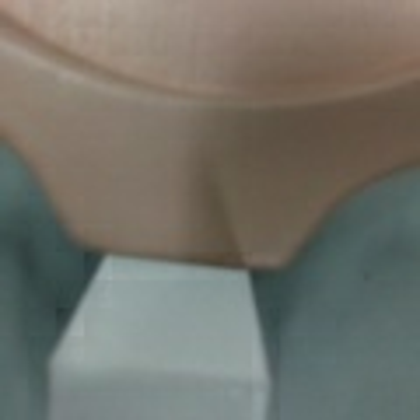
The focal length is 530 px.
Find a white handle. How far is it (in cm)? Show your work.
Location: (162, 344)
Edges: (64, 337), (260, 337)
Size in pixels = 260 - 64 = 196 px
Real size ≈ 1.9 cm
Distance = focal length * real size / size in pixels = 530 * 1.9 / 196 = 5.1 cm
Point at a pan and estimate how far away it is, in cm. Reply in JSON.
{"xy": [211, 131], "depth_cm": 6.5}
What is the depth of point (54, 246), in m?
0.087
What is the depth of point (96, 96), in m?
0.064
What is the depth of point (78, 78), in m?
0.064
